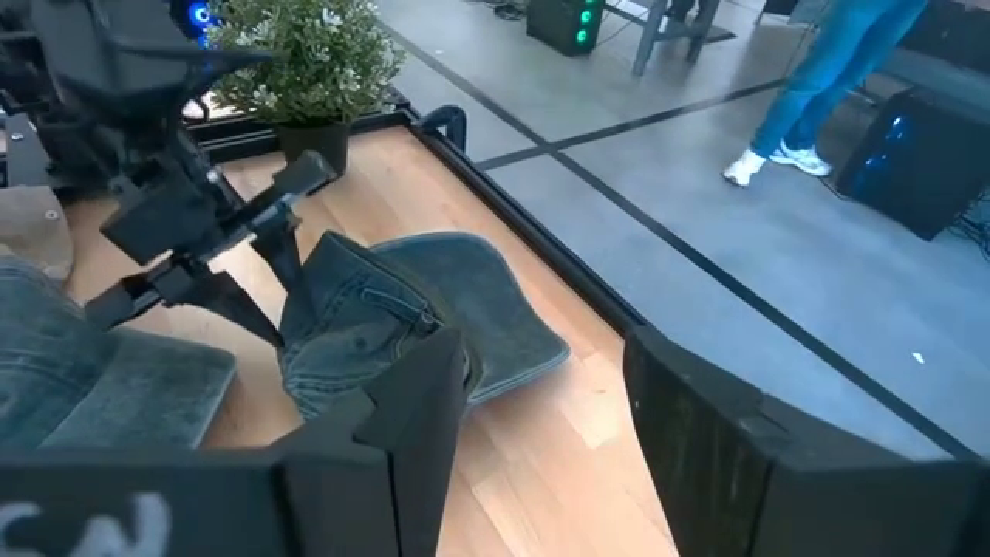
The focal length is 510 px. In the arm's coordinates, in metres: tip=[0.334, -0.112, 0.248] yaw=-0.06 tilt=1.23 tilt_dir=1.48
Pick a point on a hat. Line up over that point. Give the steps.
Hat: pixel (404, 316)
Where the gripper would land: below the picture
Offset right in the picture ≈ -0.066 m
Offset up in the picture ≈ 0.228 m
Picture right, in the arm's axes = (cos(yaw), sin(yaw)) = (cos(-0.06), sin(-0.06)) = (0.998, -0.060)
Picture up, in the arm's axes = (-sin(yaw), cos(yaw)) = (0.060, 0.998)
Move = offset right · picture right + offset up · picture up = -0.066 · (0.998, -0.060) + 0.228 · (0.060, 0.998) = (-0.052, 0.232) m
Target = tip + move = (0.334, -0.112) + (-0.052, 0.232) = (0.282, 0.120) m
Distance to move = √((-0.052)² + 0.232²) = 0.238 m
Lined up to begin with (within 0.02 m)? 0.238 ≥ 0.02, so no
